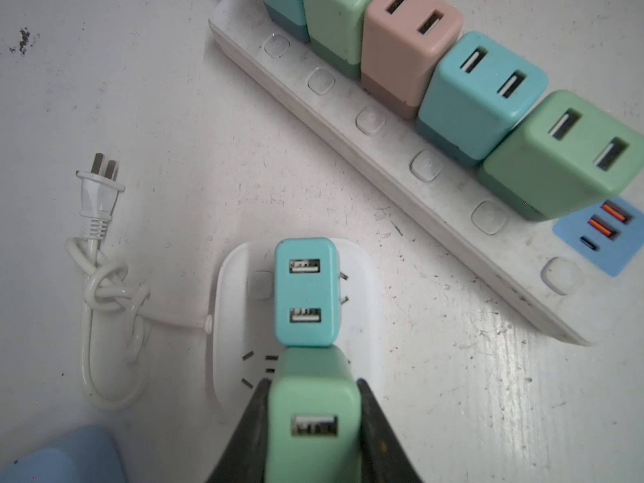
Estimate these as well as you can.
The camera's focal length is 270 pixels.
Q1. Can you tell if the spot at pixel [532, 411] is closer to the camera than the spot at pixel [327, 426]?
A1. No

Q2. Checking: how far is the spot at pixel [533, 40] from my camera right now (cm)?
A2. I'd estimate 19.1cm.

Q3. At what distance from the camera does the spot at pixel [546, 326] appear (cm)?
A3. Approximately 14.9cm.

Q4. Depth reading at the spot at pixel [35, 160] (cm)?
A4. Close to 22.9cm.

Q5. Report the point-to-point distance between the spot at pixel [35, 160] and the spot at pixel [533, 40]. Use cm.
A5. roughly 40.7cm

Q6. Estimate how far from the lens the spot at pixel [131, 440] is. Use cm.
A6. Depth: 18.4cm.

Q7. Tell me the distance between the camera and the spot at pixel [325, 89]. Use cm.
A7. Close to 17.1cm.

